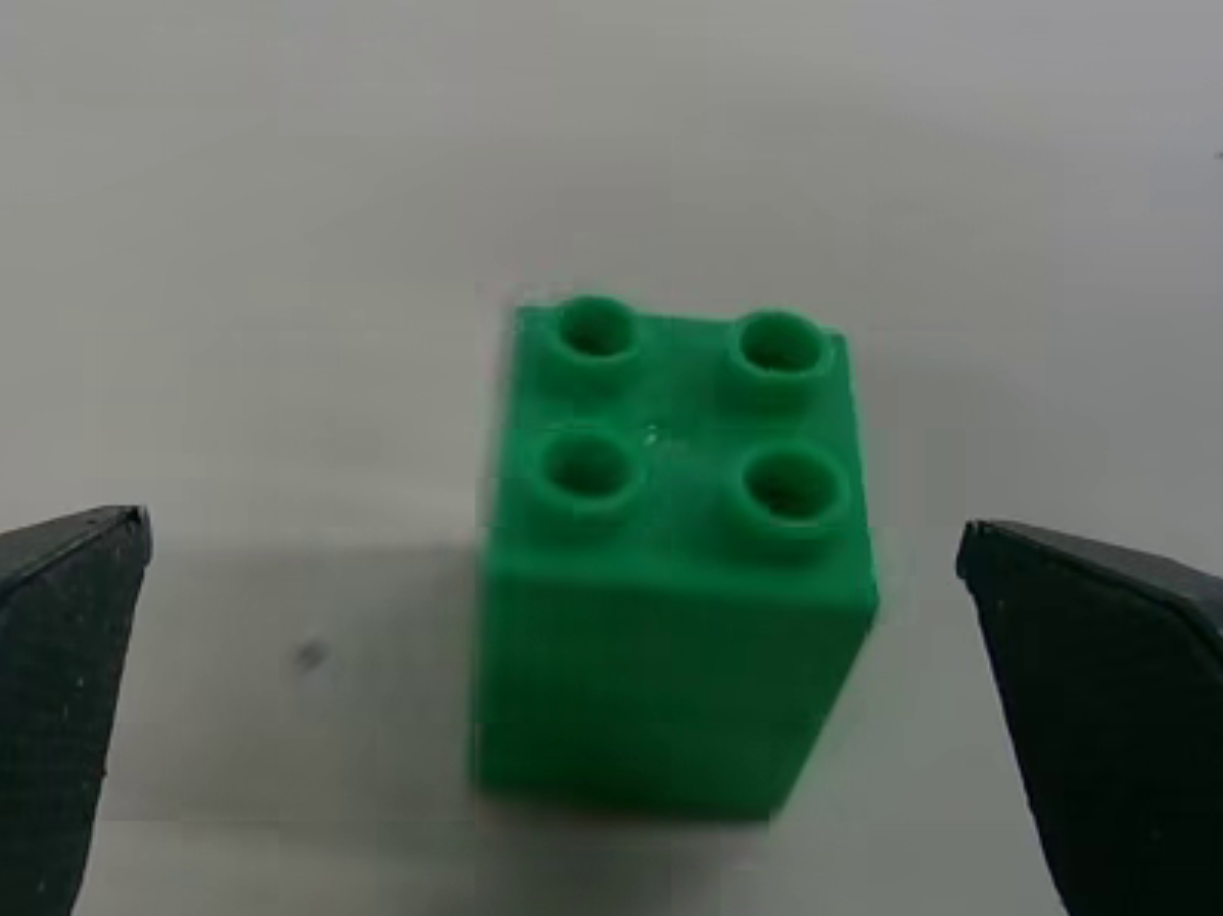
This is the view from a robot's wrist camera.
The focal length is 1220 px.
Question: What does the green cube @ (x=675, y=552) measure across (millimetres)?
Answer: About 31 millimetres.

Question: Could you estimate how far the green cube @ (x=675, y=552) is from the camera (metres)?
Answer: About 0.099 metres.

